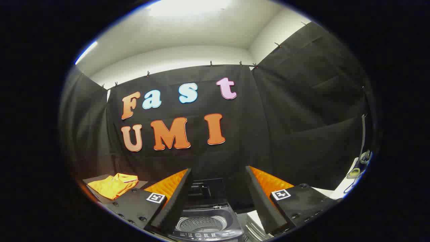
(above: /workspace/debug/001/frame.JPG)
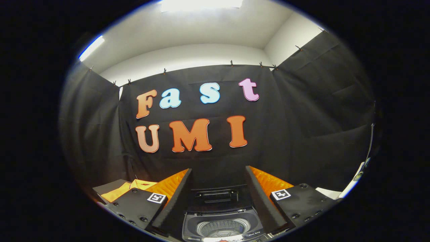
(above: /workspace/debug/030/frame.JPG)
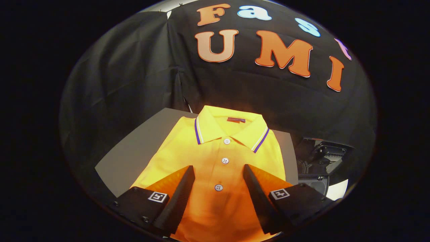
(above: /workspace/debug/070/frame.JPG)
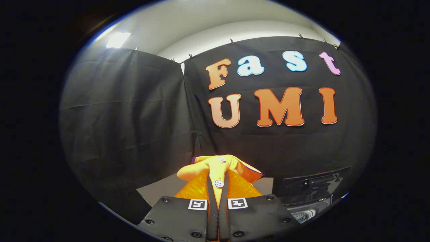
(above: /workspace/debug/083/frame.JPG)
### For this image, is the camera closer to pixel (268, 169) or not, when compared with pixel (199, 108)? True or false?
True

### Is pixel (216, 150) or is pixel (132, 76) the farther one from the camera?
Pixel (216, 150)

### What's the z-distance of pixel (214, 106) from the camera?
39.5 inches

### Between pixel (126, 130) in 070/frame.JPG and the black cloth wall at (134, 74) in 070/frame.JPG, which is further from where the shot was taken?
Pixel (126, 130) in 070/frame.JPG

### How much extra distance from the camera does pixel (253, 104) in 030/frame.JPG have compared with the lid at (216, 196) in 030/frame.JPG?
23.9 inches

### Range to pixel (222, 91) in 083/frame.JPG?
37.2 inches

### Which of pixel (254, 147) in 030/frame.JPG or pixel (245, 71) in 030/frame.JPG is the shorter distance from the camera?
Pixel (254, 147) in 030/frame.JPG

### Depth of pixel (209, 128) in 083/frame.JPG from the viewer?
42.7 inches

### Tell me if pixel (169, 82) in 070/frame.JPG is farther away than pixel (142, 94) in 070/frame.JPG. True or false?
True

